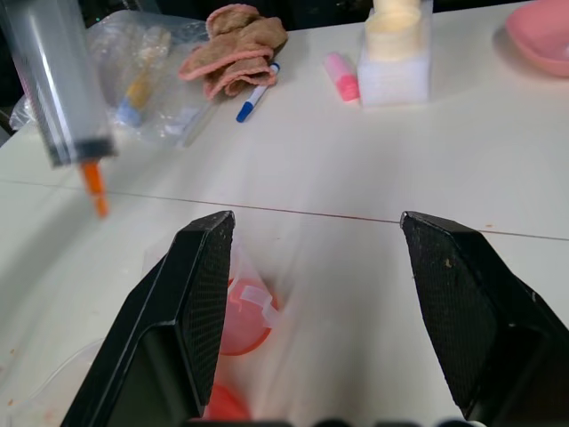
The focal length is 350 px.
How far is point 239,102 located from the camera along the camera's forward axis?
0.54 m

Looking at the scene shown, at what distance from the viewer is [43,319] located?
37.2 centimetres

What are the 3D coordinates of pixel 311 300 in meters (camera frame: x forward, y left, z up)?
(0.289, -0.026, -0.072)

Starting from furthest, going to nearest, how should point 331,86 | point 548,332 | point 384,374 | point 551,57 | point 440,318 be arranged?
point 331,86 → point 551,57 → point 384,374 → point 440,318 → point 548,332

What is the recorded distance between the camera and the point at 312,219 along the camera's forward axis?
0.34 metres

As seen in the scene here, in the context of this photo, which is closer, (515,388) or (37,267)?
(515,388)

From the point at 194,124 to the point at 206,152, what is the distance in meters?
0.07

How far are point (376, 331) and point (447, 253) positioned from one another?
0.20 metres

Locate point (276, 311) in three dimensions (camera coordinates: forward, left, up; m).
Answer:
(0.288, 0.004, -0.081)

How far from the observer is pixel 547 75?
0.37 metres

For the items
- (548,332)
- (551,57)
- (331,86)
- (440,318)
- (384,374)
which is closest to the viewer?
(548,332)

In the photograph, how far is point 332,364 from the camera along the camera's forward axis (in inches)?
10.01

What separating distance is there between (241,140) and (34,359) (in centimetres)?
33.1

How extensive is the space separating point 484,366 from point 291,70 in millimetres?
548

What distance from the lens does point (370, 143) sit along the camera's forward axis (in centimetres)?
38.8

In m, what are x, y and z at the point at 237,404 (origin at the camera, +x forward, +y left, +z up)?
(0.251, 0.031, -0.138)

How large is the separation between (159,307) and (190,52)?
664mm

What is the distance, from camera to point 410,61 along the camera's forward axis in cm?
38.2

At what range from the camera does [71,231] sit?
46.0 cm

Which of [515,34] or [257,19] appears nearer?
[515,34]

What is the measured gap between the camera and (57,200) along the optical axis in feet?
1.71

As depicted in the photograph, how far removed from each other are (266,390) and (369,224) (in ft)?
0.54

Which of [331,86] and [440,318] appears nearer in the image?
[440,318]
